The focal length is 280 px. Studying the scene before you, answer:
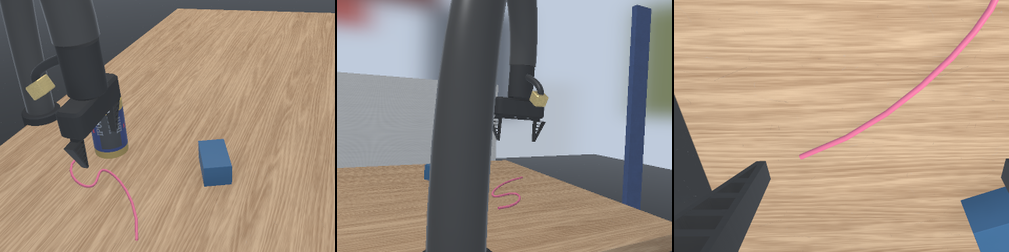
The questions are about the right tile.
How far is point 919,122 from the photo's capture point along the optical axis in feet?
0.74

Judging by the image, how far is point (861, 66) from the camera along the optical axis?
20.4 centimetres

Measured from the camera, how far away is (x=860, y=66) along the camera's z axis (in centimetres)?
20.4

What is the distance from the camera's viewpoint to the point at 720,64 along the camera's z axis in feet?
0.69

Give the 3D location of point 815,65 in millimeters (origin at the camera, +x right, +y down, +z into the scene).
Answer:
(-18, -44, 206)

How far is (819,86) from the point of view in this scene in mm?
215

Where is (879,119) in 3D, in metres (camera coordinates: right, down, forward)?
(0.031, -0.006, 0.220)

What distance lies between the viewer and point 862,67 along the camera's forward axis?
0.670 ft

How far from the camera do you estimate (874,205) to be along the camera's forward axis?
27.8cm

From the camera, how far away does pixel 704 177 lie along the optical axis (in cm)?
125.9

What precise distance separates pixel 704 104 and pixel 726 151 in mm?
46

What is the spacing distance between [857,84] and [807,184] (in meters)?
0.11

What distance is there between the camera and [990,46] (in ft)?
0.62

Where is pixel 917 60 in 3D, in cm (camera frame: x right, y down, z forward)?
(5.6, -4.8, 19.8)
